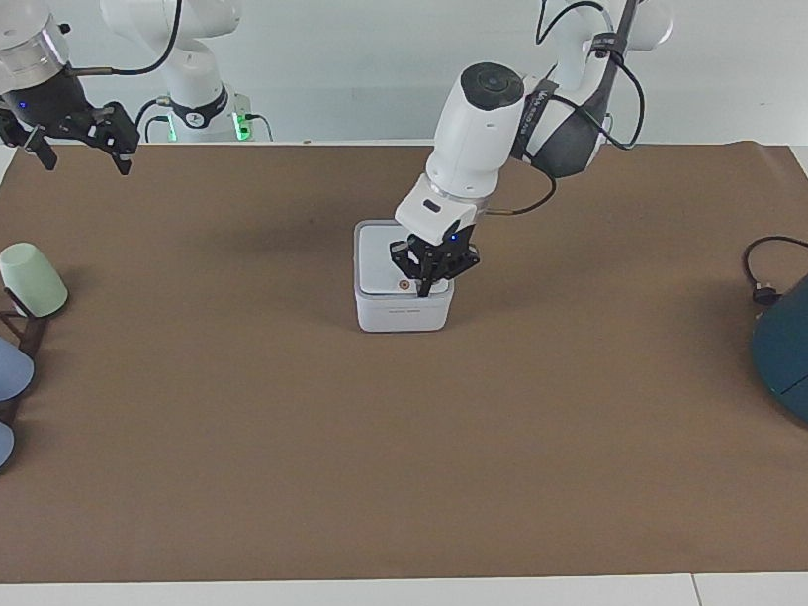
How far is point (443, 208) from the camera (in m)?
0.71
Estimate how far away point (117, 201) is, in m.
1.15
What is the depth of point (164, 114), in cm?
134.3
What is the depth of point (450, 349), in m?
0.98
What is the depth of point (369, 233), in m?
0.96
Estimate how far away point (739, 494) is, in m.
0.86
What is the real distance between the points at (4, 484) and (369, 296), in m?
0.57
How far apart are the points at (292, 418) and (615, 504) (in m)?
0.48
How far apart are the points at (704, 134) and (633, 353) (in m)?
1.47
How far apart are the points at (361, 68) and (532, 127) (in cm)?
124.7
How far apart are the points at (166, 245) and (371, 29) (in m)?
0.97
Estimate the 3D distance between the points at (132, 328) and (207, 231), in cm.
22.1
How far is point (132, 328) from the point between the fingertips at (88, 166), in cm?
33.6
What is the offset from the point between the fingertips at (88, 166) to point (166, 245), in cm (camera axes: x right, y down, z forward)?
-2.9, 8.7, 34.3
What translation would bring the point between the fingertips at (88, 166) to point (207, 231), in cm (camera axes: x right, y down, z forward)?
3.7, 6.1, 36.4
